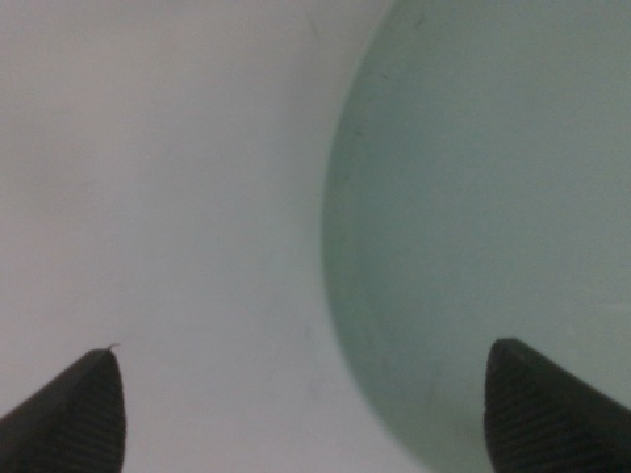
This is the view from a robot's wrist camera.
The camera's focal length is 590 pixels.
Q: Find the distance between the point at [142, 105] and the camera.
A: approximately 0.155m
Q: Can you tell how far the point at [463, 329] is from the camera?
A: approximately 0.184m
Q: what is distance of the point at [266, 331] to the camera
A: approximately 0.172m
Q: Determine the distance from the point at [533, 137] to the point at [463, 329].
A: approximately 0.061m
